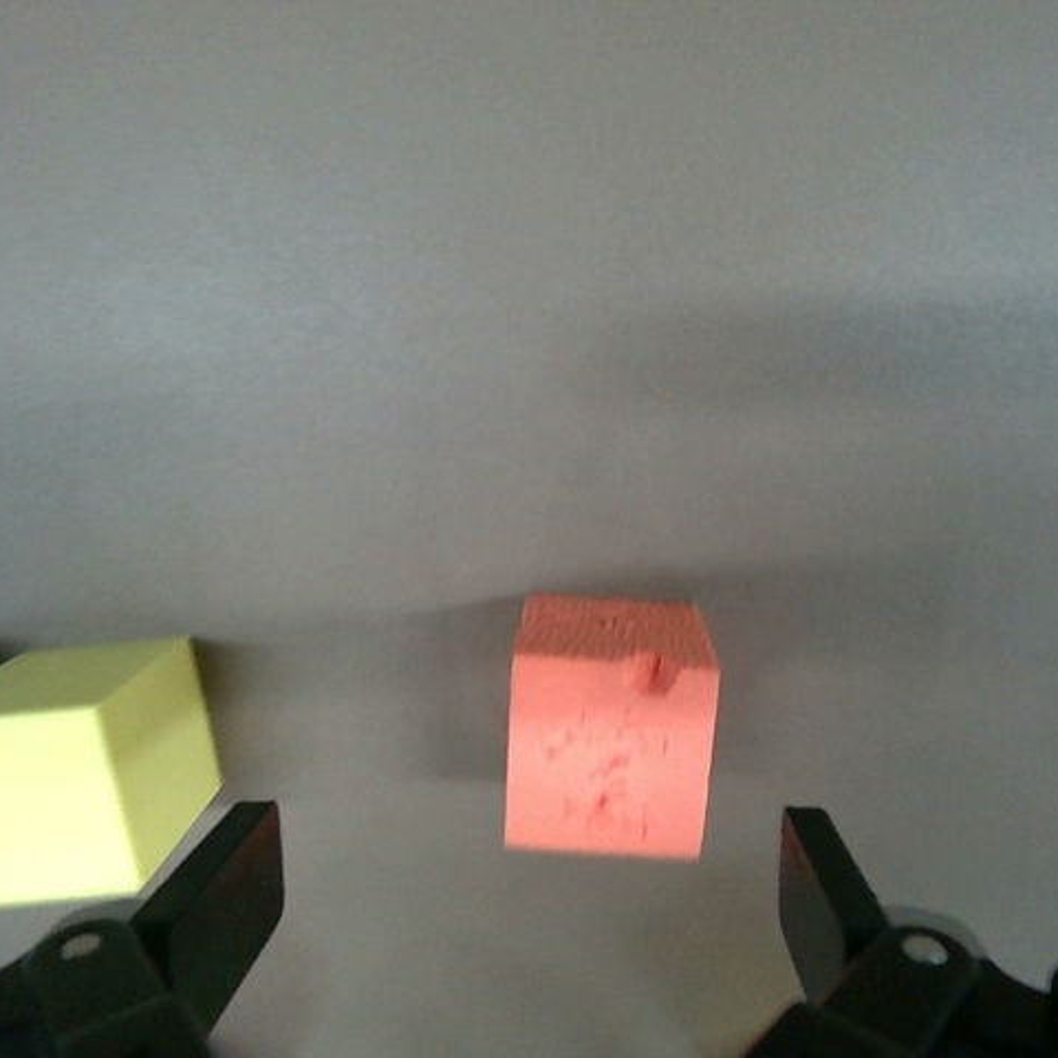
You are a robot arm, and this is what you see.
Query: Which direction of camera yaw, left or right, would take the yellow block at pixel x=56, y=776 farther from the middle of the image?
Result: right
Query: If the image is cropped to the columns between its left edge and the yellow block at pixel x=56, y=776's center, is the orange cube at pixel x=613, y=695's center inside the crop?
Result: no
